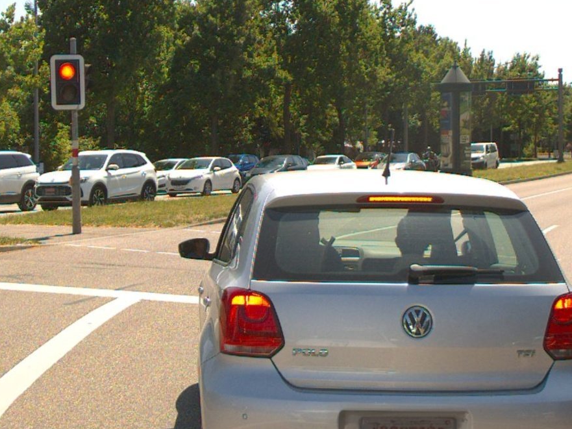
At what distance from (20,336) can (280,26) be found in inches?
2170

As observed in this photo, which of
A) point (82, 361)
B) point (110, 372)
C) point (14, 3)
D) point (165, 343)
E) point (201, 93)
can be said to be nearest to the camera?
point (110, 372)

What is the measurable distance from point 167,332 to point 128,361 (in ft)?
4.30

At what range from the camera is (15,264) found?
14.6m

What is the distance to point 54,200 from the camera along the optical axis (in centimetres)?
2793

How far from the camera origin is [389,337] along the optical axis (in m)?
3.99

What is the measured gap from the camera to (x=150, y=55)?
46.9m

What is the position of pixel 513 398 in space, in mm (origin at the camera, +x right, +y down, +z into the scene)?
(845, 652, 4010)

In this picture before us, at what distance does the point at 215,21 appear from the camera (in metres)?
52.1

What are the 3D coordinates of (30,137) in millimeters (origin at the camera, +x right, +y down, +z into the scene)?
(-12250, -3500, 49404)

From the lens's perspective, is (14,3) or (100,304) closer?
(100,304)

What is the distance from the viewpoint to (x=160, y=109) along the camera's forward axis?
54962mm

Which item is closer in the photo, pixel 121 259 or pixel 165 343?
pixel 165 343

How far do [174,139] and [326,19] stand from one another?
1113 cm

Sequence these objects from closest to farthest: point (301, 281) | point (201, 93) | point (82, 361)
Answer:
point (301, 281), point (82, 361), point (201, 93)

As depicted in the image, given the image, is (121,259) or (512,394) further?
(121,259)

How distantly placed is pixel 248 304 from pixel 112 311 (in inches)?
243

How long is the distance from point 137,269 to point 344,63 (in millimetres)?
51550

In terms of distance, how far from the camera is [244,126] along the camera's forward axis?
3001 inches

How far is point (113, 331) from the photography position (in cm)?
923

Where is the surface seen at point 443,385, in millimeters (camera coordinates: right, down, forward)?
(586, 609, 4009)

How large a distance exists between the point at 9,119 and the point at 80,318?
38992 millimetres

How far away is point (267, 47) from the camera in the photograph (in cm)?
5688
